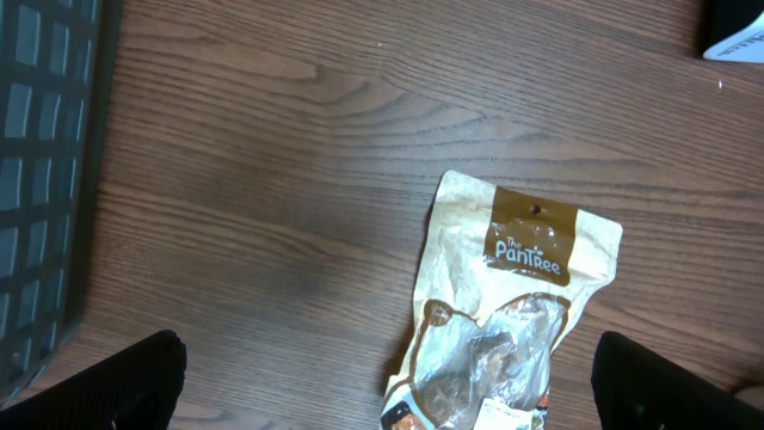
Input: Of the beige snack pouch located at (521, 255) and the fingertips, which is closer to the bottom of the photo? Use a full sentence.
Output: The fingertips are nearer the bottom of the photo than the beige snack pouch located at (521, 255).
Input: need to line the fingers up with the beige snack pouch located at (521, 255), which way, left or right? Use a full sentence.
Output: The beige snack pouch located at (521, 255) is positioned to the gripper's right.
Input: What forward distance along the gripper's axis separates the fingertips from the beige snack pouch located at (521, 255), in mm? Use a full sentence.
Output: The approach-axis offset between the TCP and the beige snack pouch located at (521, 255) is 177mm.
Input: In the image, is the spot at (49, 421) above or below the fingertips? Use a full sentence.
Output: In the image, the spot at (49, 421) is below the fingertips.
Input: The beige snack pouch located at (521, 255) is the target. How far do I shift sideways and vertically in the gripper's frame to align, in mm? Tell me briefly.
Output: Go 104mm to the right and 81mm down.
